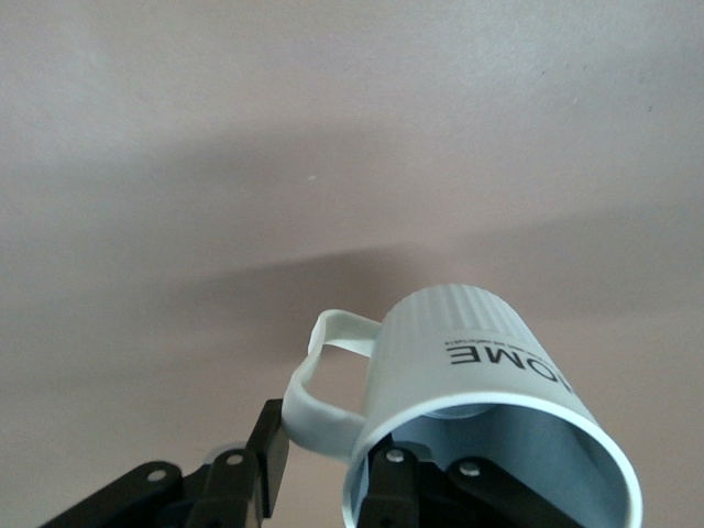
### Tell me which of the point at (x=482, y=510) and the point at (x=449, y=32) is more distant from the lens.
The point at (x=449, y=32).

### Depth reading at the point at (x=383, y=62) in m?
0.274 m.

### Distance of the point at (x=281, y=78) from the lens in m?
0.279 m.

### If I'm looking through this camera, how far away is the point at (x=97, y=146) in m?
0.299 m.

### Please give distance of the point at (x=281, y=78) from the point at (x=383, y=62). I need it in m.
0.068 m.

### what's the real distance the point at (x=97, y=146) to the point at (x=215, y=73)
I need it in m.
0.102 m.

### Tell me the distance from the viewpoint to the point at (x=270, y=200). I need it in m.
0.310 m.

